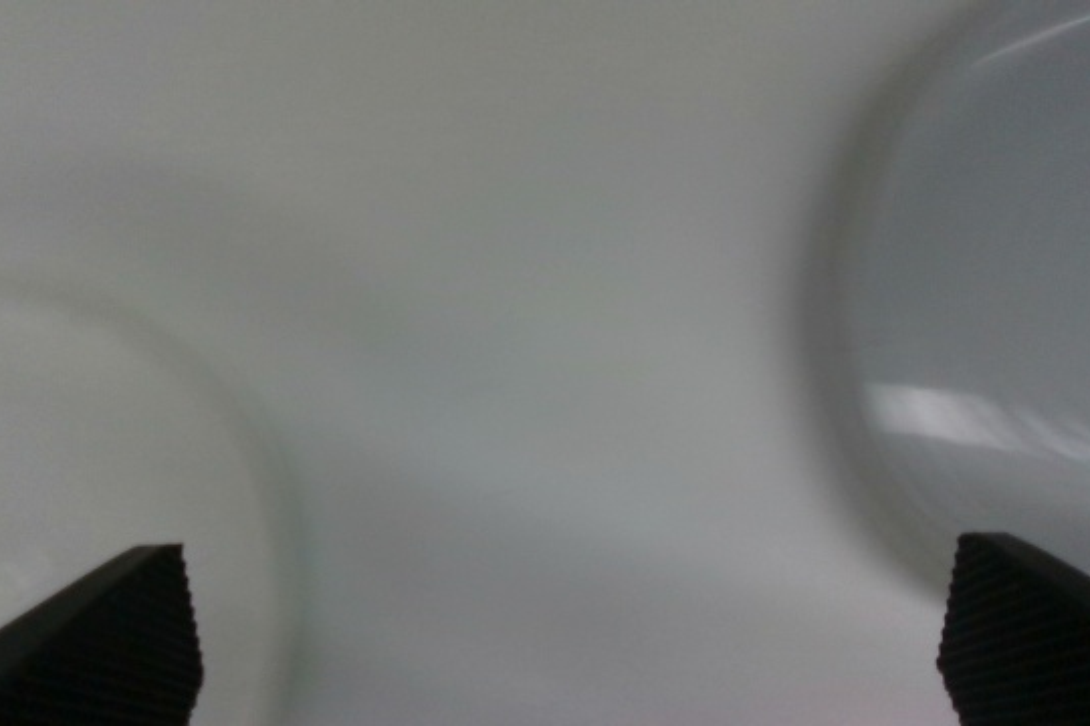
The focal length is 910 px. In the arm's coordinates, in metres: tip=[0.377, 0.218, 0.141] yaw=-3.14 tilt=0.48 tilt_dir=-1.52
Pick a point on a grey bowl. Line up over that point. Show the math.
Grey bowl: pixel (1042, 343)
Going straight down, the gripper lands at: (574, 536)
Offset right in the picture ≈ 0.132 m
Offset up in the picture ≈ 0.056 m
Picture right, in the arm's axes = (cos(yaw), sin(yaw)) = (cos(-3.14), sin(-3.14)) = (-1.000, -0.002)
Picture up, in the arm's axes = (-sin(yaw), cos(yaw)) = (0.002, -1.000)
Move = offset right × picture right + offset up × picture up = 0.132 × (-1.000, -0.002) + 0.056 × (0.002, -1.000) = (-0.132, -0.056) m
Target = tip + move = (0.377, 0.218) + (-0.132, -0.056) = (0.245, 0.162) m
Distance to move = √((-0.132)² + (-0.056)²) = 0.143 m
Already lined up (within 0.02 m)? 0.143 ≥ 0.02, so no
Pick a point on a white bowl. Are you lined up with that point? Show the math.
White bowl: pixel (55, 444)
Going straight down, the gripper lands at: (574, 536)
Offset right in the picture ≈ -0.145 m
Offset up in the picture ≈ 0.025 m
Picture right, in the arm's axes = (cos(yaw), sin(yaw)) = (cos(-3.14), sin(-3.14)) = (-1.000, -0.002)
Picture up, in the arm's axes = (-sin(yaw), cos(yaw)) = (0.002, -1.000)
Move = offset right × picture right + offset up × picture up = -0.145 × (-1.000, -0.002) + 0.025 × (0.002, -1.000) = (0.145, -0.025) m
Target = tip + move = (0.377, 0.218) + (0.145, -0.025) = (0.522, 0.193) m
Distance to move = √(0.145² + (-0.025)²) = 0.147 m
Lined up (within 0.02 m)? 0.147 ≥ 0.02, so no
